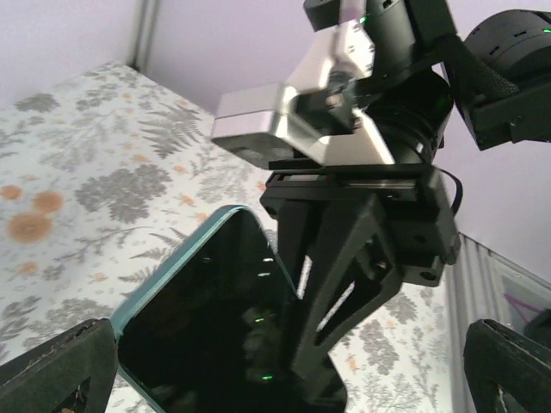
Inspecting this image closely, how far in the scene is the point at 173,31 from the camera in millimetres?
685

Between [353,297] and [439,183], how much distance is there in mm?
71

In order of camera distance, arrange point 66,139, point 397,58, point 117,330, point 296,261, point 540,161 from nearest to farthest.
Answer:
point 117,330
point 296,261
point 397,58
point 66,139
point 540,161

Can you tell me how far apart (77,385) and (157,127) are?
566 millimetres

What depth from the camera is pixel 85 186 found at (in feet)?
1.54

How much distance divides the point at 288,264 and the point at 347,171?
0.06 m

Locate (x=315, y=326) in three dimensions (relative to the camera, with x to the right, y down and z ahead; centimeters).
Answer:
(1.8, 5.3, 16.4)

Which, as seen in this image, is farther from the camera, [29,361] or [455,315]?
[455,315]

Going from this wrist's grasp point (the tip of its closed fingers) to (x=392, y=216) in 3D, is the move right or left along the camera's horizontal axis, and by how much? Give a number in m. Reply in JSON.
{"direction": "right", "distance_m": 0.053}

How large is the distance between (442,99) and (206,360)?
0.20 meters

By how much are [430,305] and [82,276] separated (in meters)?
0.49

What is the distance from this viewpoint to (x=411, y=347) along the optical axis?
1.658 ft

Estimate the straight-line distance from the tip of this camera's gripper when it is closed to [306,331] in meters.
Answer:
0.07

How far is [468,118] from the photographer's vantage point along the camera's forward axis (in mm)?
216

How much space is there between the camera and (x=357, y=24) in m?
0.15

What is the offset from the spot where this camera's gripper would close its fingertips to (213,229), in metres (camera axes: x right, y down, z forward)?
(-0.025, -0.026, 0.033)

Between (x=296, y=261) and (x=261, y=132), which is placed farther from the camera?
(x=296, y=261)

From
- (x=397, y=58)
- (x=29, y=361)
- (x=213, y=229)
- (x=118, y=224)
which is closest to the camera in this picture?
(x=29, y=361)

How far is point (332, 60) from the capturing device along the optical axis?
0.15 metres

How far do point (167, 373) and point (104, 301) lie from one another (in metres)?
0.30

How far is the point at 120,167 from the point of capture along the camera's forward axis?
51.4 cm

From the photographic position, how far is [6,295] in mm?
352

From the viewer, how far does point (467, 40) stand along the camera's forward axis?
0.24 m

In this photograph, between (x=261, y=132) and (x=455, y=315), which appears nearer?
(x=261, y=132)

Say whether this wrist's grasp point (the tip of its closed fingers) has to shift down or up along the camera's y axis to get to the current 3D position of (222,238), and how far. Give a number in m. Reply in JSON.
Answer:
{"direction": "up", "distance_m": 0.023}

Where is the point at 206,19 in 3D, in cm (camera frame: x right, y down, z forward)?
(-12.2, -33.0, 65.6)

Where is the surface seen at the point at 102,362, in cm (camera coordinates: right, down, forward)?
(-4.2, 3.8, 9.1)
